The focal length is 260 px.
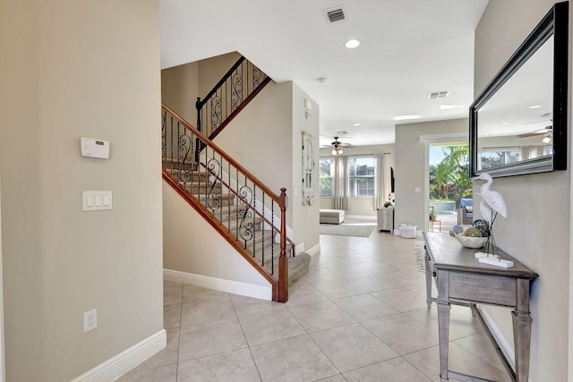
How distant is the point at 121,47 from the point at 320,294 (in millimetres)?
2965

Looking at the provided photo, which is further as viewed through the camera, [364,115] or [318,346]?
[364,115]

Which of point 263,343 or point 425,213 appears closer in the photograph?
point 263,343

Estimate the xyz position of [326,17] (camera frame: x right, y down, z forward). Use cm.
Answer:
(38, -165, 251)

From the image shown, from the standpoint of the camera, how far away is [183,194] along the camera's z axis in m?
3.32

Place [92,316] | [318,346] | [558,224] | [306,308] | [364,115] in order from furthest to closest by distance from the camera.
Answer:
1. [364,115]
2. [306,308]
3. [318,346]
4. [92,316]
5. [558,224]

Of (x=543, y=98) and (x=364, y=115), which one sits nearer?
(x=543, y=98)

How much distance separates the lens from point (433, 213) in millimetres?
8062

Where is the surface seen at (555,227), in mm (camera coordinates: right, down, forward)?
(1280, 175, 1259)

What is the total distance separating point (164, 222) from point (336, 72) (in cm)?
311

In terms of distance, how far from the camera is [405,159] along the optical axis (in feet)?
22.6

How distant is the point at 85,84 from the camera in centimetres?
157

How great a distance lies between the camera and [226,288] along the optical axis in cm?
316

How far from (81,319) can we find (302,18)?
2936mm

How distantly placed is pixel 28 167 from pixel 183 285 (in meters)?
2.40

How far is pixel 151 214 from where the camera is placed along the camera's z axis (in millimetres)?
2012

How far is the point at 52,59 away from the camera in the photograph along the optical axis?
4.65 feet

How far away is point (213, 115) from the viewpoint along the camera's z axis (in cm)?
531

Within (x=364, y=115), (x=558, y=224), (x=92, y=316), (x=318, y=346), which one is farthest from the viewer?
(x=364, y=115)

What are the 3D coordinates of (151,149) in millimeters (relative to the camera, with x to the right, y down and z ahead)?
(-1017, -311, 1998)

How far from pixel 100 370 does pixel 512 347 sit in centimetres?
270

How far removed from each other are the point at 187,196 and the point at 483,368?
3.21 metres

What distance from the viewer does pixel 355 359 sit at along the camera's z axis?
6.33ft
